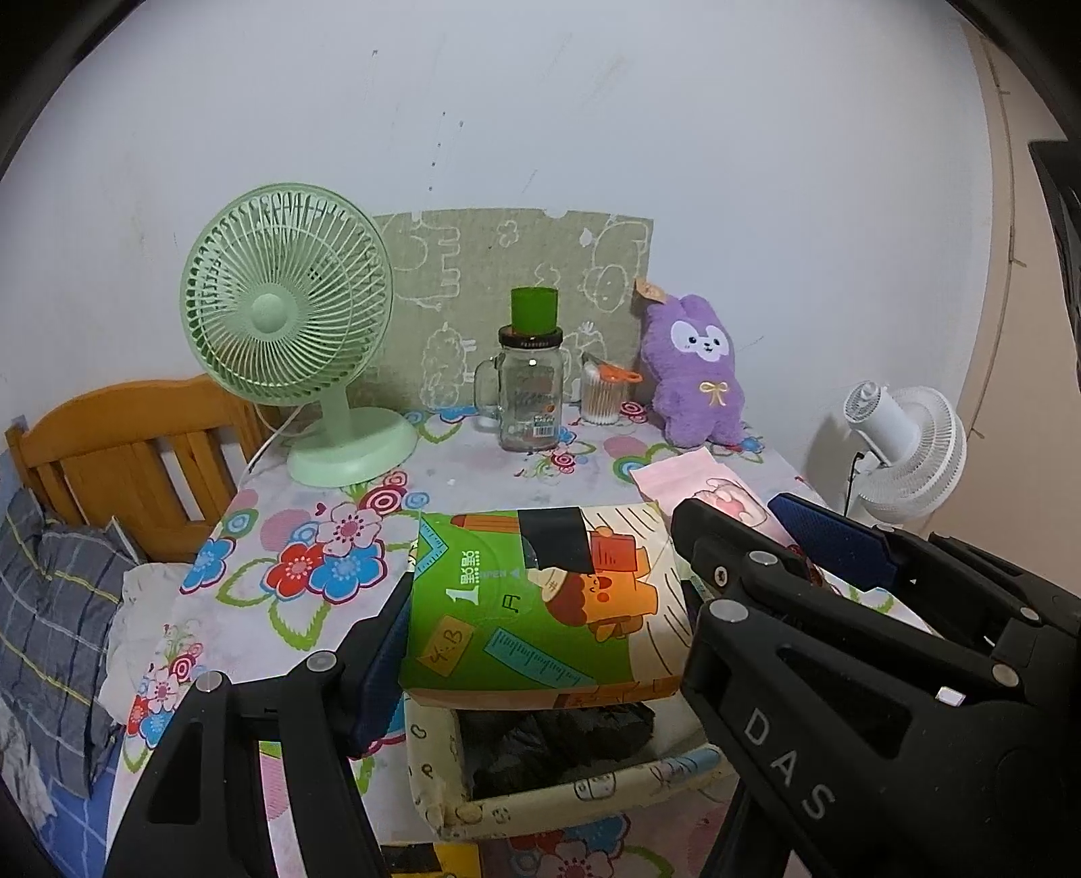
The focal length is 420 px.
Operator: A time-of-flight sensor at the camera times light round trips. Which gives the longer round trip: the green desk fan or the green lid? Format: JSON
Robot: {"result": "the green lid"}
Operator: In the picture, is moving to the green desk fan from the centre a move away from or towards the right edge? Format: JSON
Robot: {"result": "away from"}
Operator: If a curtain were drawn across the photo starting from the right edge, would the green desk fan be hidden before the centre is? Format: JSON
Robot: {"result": "no"}
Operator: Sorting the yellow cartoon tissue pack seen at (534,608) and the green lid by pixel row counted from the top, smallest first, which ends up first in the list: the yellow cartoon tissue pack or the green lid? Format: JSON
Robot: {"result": "the green lid"}
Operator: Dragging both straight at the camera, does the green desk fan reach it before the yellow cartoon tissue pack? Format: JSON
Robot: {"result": "no"}
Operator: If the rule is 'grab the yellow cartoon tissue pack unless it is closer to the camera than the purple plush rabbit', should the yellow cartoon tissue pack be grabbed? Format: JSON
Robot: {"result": "no"}
